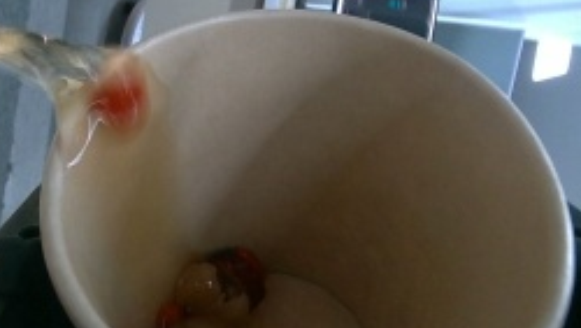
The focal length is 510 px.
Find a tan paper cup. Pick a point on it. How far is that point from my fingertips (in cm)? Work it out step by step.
Where the fingertips would meet: at (275, 176), depth ~ 11.2 cm
Tan paper cup: at (333, 152), depth ~ 12.0 cm
Ahead = object depth - fingertip depth = 12.0 - 11.2 = 0.8 cm
Right of the fingertips ~ 1.4 cm
Down from the fingertips ~ -0.5 cm
Distance = sqrt(ahead**2 + right**2 + down**2) = sqrt(0.8**2 + 1.4**2 + (-0.5)**2) = 1.7 cm
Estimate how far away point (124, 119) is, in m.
0.088
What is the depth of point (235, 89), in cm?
10.4
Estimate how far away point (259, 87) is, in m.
0.106
